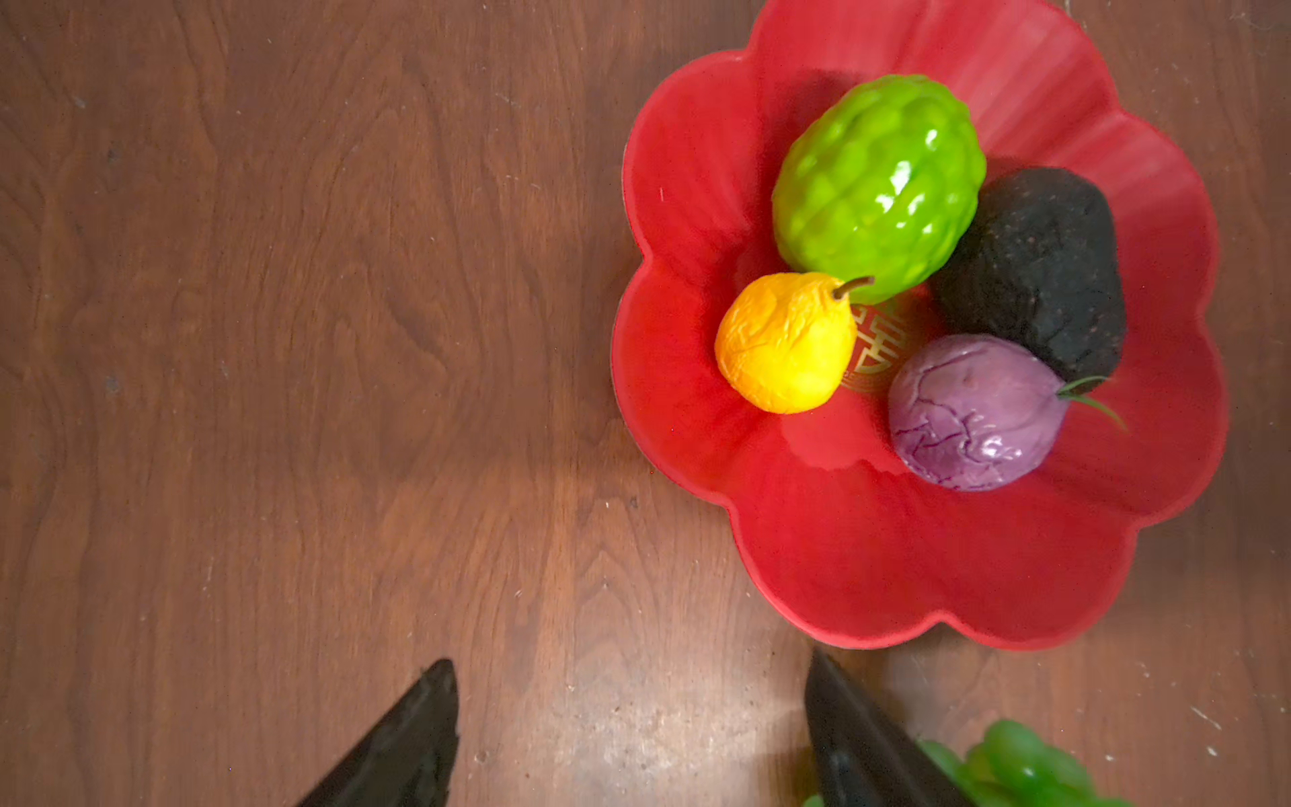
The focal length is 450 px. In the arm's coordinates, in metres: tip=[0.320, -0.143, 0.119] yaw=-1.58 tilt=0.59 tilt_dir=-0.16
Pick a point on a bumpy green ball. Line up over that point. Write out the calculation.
Bumpy green ball: at (885, 169)
Where the gripper would land: (607, 568)
Offset right in the image ~ 0.095 m
Offset up in the image ~ 0.136 m
Image right, in the arm's axes = (cos(yaw), sin(yaw)) = (cos(-1.58), sin(-1.58)) = (-0.009, -1.000)
Image up, in the arm's axes = (-sin(yaw), cos(yaw)) = (1.000, -0.009)
Move = offset right * image right + offset up * image up = 0.095 * (-0.009, -1.000) + 0.136 * (1.000, -0.009) = (0.135, -0.096) m
New position = tip + move = (0.320, -0.143) + (0.135, -0.096) = (0.455, -0.239) m
Distance to move = sqrt(0.135**2 + (-0.096)**2) = 0.166 m
Lined up already (within 0.02 m)? 0.166 >= 0.02, so no
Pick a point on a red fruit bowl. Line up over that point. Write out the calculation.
Red fruit bowl: at (876, 556)
Where the gripper would land: (607, 568)
Offset right in the image ~ 0.106 m
Offset up in the image ~ 0.006 m
Image right, in the arm's axes = (cos(yaw), sin(yaw)) = (cos(-1.58), sin(-1.58)) = (-0.009, -1.000)
Image up, in the arm's axes = (-sin(yaw), cos(yaw)) = (1.000, -0.009)
Move = offset right * image right + offset up * image up = 0.106 * (-0.009, -1.000) + 0.006 * (1.000, -0.009) = (0.005, -0.106) m
New position = tip + move = (0.320, -0.143) + (0.005, -0.106) = (0.325, -0.249) m
Distance to move = sqrt(0.005**2 + (-0.106)**2) = 0.106 m
Lined up already (within 0.02 m)? 0.106 >= 0.02, so no
